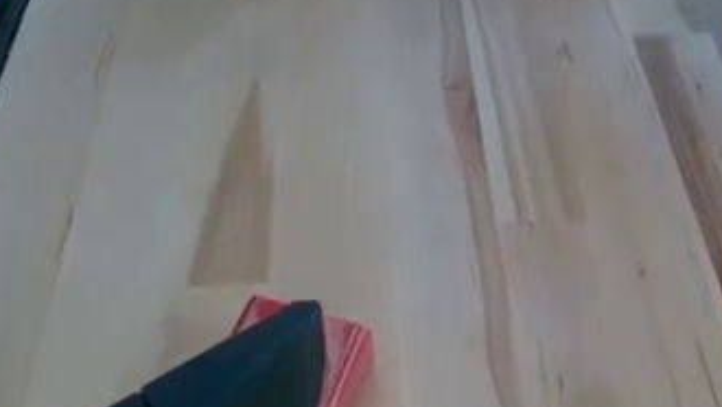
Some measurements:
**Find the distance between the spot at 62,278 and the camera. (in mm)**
304 millimetres

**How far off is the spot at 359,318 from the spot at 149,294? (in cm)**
8.4 centimetres

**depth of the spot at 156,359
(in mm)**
279 millimetres

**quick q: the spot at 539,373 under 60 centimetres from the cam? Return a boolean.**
true

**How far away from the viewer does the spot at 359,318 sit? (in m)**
0.280 metres

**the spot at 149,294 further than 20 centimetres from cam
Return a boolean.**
true

